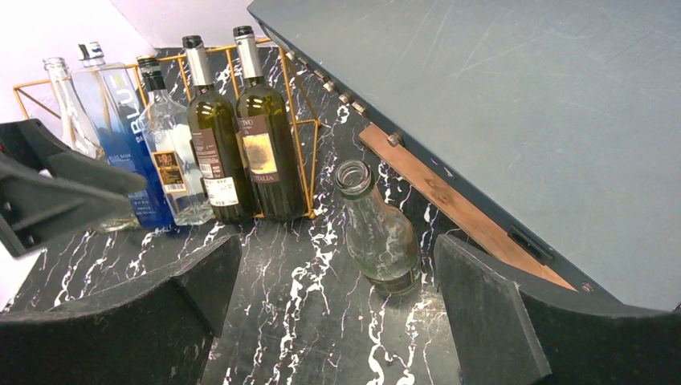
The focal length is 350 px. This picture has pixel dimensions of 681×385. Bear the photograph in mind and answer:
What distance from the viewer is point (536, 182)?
0.223 meters

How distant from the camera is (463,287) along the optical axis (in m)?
0.116

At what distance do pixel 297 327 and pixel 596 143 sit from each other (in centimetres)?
44.5

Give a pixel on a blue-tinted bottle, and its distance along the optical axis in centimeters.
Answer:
[108, 112], 54.3 centimeters

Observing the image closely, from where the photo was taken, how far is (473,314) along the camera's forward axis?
0.107 metres

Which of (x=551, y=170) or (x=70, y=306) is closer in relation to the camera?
(x=70, y=306)

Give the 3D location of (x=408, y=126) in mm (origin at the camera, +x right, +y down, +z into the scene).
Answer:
(51, -53, 265)

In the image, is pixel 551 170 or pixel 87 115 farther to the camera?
pixel 87 115

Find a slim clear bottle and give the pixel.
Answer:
[67,112]

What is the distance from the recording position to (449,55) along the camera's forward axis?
0.915ft

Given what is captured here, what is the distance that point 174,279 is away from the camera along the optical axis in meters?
0.092

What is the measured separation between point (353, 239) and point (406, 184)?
247 mm

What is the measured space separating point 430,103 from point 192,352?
9.14 inches

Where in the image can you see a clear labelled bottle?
(173, 153)

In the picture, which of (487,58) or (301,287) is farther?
(301,287)

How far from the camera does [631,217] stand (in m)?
0.200

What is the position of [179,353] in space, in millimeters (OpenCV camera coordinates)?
(-43, 42, 92)

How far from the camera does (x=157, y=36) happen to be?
896 millimetres

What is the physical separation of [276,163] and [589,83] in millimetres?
390

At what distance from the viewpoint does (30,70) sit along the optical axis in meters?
0.700
